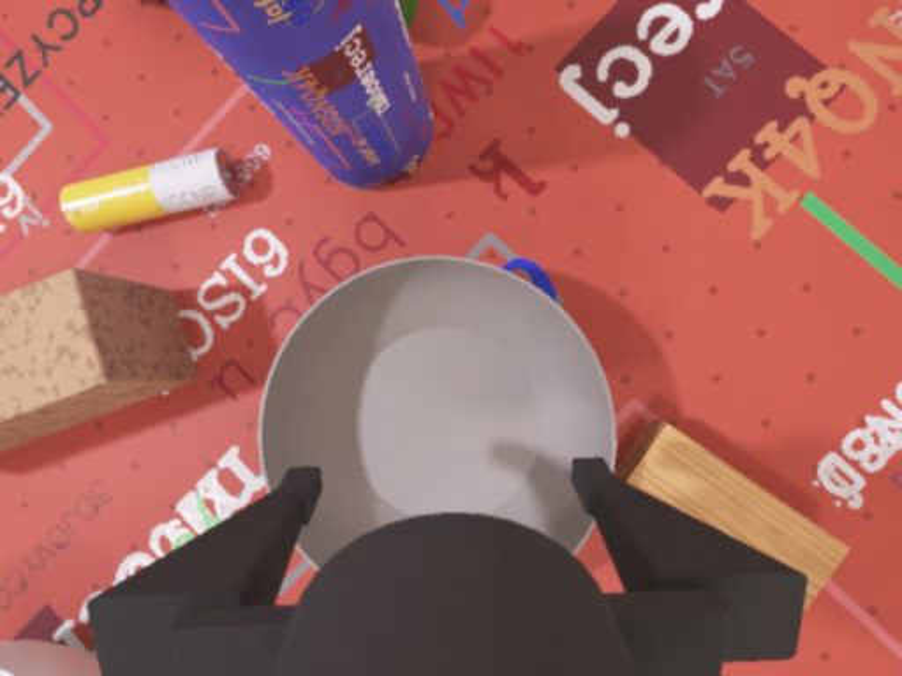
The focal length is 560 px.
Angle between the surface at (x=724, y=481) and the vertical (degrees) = 90
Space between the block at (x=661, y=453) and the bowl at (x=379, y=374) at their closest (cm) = 1.0
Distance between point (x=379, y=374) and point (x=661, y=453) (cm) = 11.4
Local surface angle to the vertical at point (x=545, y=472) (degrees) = 54
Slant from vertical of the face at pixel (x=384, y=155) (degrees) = 0
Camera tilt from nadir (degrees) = 7
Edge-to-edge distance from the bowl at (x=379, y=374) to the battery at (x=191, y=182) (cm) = 7.1
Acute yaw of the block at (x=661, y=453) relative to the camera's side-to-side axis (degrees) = 35
